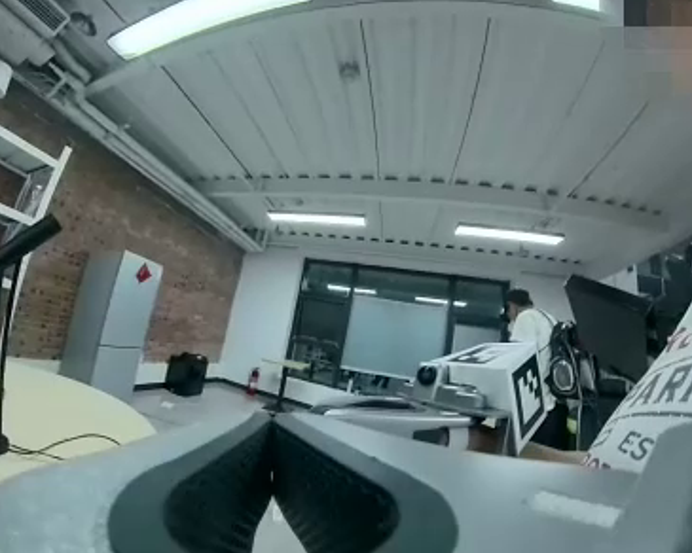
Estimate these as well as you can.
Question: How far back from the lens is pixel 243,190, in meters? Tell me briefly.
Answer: Estimated at 3.12 metres.

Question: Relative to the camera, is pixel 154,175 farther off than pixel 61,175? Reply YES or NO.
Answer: YES

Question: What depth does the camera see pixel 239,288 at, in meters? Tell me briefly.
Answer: The camera is 4.84 metres from pixel 239,288.

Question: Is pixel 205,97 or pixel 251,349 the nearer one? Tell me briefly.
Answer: Looks like pixel 205,97.

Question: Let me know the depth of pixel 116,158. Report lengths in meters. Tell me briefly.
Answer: About 2.09 metres from the camera.

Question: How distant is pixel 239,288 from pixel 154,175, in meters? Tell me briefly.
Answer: Around 2.78 metres, point to point.

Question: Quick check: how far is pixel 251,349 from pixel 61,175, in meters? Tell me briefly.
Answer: It comes to 3.80 metres.

